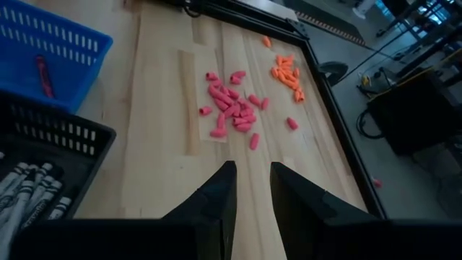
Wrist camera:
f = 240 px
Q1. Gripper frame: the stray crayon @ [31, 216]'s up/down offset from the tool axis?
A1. 0.083 meters down.

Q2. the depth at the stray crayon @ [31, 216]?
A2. 0.200 meters.

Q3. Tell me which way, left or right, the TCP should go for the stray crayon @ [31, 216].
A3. Left.

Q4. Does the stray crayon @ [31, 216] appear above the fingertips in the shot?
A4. No.

